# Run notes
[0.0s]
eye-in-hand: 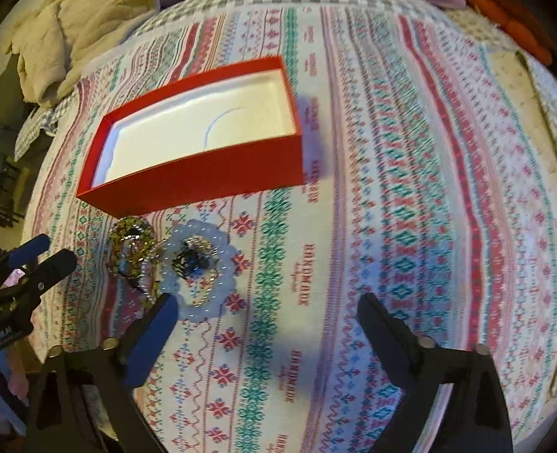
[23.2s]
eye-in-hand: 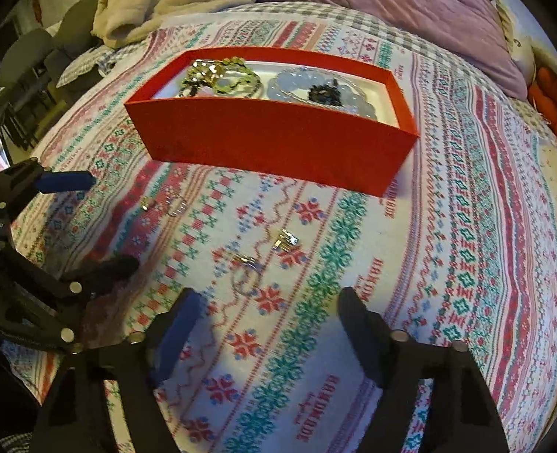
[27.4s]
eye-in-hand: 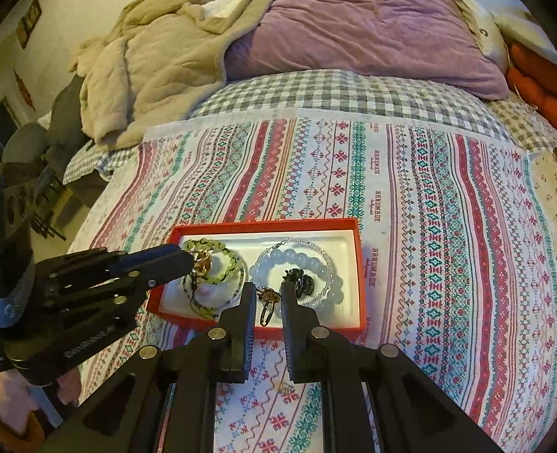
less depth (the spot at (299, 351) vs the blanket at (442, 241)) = the spot at (299, 351)
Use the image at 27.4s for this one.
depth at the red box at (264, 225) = 8.3 inches
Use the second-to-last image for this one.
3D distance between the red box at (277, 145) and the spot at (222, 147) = 1.5 inches
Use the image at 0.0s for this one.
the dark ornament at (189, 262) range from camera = 6.5 inches
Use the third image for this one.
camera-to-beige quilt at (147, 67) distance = 21.0 inches
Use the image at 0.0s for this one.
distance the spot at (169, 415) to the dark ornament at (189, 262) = 5.6 inches
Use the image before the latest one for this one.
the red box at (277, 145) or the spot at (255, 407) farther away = the red box at (277, 145)
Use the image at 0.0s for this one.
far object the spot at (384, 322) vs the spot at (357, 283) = the spot at (357, 283)
